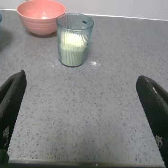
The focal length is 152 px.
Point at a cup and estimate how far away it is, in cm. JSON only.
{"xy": [74, 39], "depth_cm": 32.9}
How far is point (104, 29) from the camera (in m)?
0.540
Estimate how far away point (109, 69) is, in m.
0.397
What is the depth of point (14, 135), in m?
0.267
